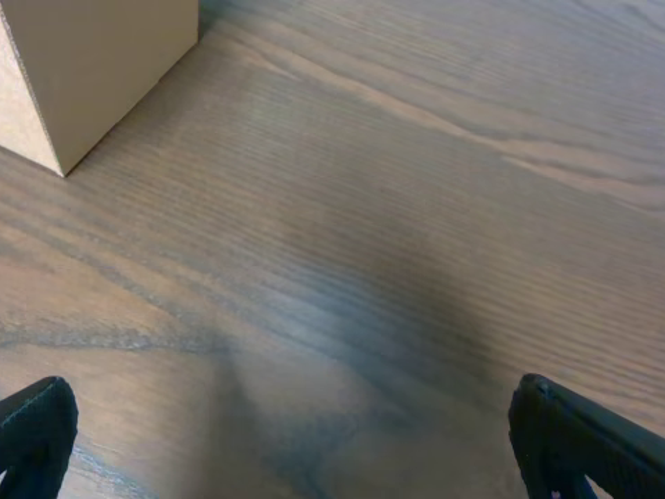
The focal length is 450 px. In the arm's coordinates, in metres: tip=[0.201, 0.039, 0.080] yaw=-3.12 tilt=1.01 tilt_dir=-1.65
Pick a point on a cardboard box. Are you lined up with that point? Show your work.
Cardboard box: pixel (32, 69)
Where the gripper would land if it went straight down: (248, 468)
Gap right in the image ≈ -0.098 m
Gap up in the image ≈ 0.129 m
Image right, in the arm's axes = (cos(yaw), sin(yaw)) = (cos(-3.12), sin(-3.12)) = (-1.000, -0.022)
Image up, in the arm's axes = (-sin(yaw), cos(yaw)) = (0.022, -1.000)
Move = gap right × image right + gap up × image up = -0.098 × (-1.000, -0.022) + 0.129 × (0.022, -1.000) = (0.101, -0.127) m
Goal = tip + move = (0.201, 0.039) + (0.101, -0.127) = (0.302, -0.088) m
Distance to move = √(0.101² + (-0.127)²) = 0.162 m
Lined up (within 0.02 m)? 0.162 ≥ 0.02, so no
